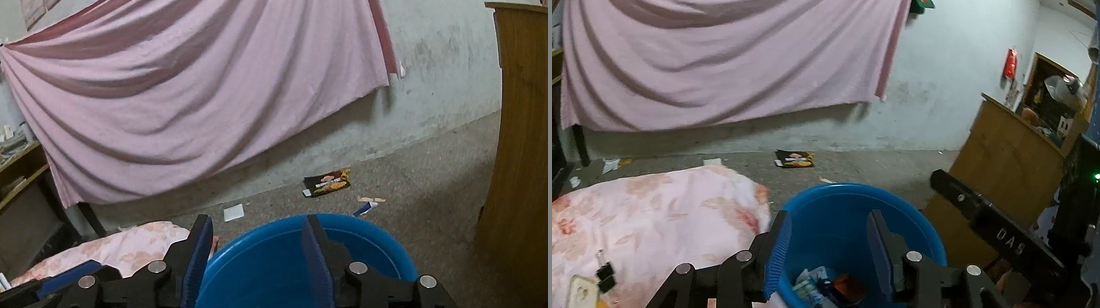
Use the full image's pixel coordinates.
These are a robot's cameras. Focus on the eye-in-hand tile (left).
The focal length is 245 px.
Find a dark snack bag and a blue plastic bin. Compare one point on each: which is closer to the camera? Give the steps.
Dark snack bag: pixel (328, 183), depth ≈ 109.3 cm
Blue plastic bin: pixel (387, 250), depth ≈ 21.7 cm
Depths: 21.7 < 109.3
Closer: blue plastic bin
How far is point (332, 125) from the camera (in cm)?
106.2
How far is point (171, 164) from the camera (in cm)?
101.1
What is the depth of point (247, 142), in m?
1.002
